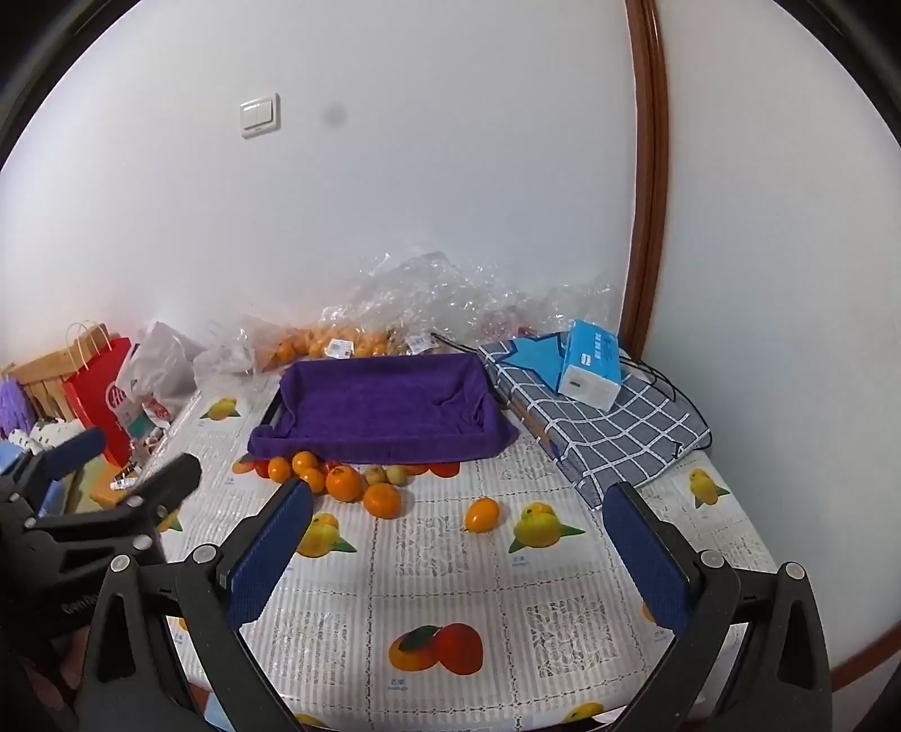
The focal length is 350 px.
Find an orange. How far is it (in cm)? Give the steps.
Location: (380, 499)
Edges: (362, 501), (401, 501)
Apparent span = 401 − 362 = 39 px
True span ≈ 4.3 cm
Depth = focal length × true span ÷ apparent span = 350 × 4.3 ÷ 39 = 38.6 cm
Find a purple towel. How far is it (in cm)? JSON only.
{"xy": [405, 410], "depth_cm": 51.8}
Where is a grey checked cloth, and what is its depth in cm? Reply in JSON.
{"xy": [630, 443], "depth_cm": 43.1}
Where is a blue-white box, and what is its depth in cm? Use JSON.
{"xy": [592, 374], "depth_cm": 47.0}
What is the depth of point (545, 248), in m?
0.677
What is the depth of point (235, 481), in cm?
39.2
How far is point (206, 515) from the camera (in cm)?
33.7
